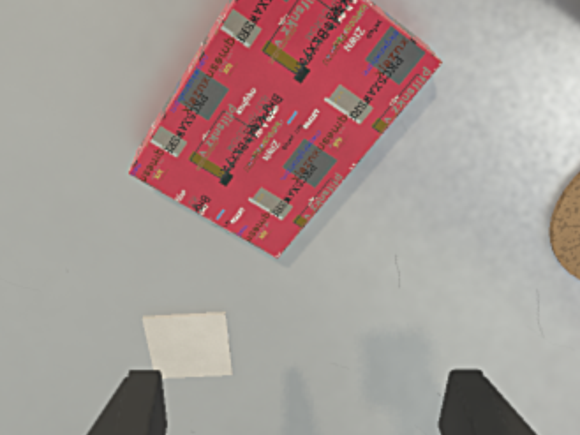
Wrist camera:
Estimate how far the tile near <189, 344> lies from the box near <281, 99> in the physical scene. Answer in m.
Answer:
From the box near <281, 99> to the tile near <189, 344> it is 0.167 meters.
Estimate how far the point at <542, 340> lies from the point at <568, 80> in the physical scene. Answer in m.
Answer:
From the point at <568, 80> to the point at <542, 340> it is 0.158 meters.
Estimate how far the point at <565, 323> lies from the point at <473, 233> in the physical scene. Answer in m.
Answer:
From the point at <473, 233> to the point at <565, 323> it is 0.090 meters.
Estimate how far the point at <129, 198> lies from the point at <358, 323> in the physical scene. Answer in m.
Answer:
From the point at <358, 323> to the point at <129, 198> it is 0.149 meters.
